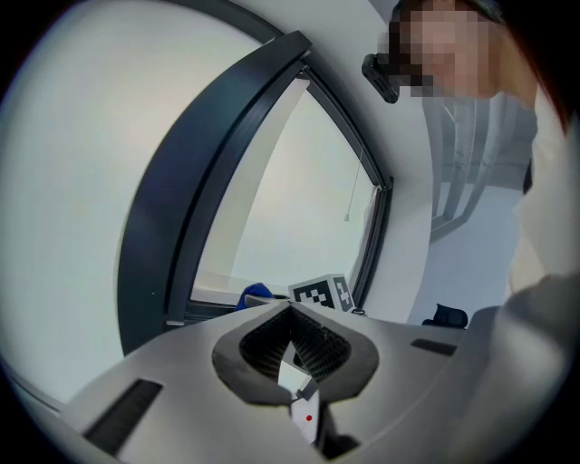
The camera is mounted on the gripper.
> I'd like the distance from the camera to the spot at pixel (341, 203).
56.4 centimeters, roughly.
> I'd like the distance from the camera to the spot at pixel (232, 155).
21.0 centimeters, roughly.
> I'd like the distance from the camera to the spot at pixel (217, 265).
29.8 centimeters, roughly.
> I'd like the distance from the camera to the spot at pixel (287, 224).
40.9 centimeters, roughly.
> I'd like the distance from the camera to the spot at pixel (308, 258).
48.4 centimeters, roughly.
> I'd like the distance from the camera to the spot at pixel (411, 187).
67.0 centimeters, roughly.
